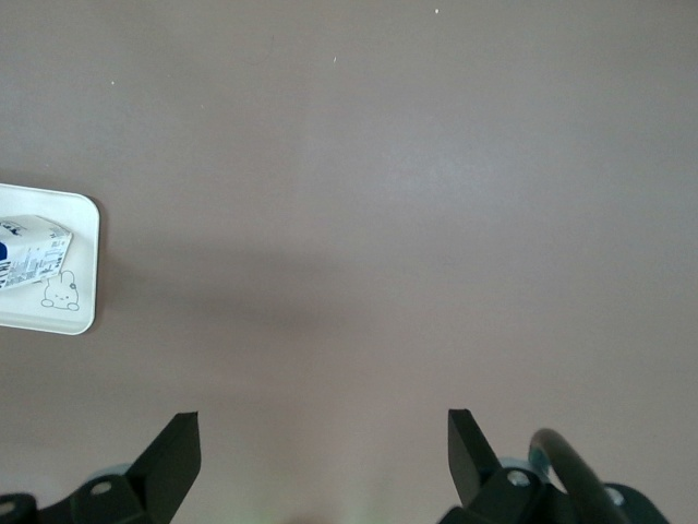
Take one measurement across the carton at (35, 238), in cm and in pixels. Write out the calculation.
Actual size ≈ 9.7 cm
Edges: (35, 215), (35, 281)
Apparent size = 281 − 215 = 66 px
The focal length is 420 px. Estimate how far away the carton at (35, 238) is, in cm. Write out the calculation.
Depth = focal length × actual size ÷ apparent size = 420 × 9.7 ÷ 66 = 61.7 cm
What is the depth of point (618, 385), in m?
0.66
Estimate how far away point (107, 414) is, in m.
0.68
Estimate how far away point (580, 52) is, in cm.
59.1
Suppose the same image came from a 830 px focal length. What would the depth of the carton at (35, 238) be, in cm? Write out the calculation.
Depth = focal length × actual size ÷ apparent size = 830 × 9.7 ÷ 66 = 122.0 cm
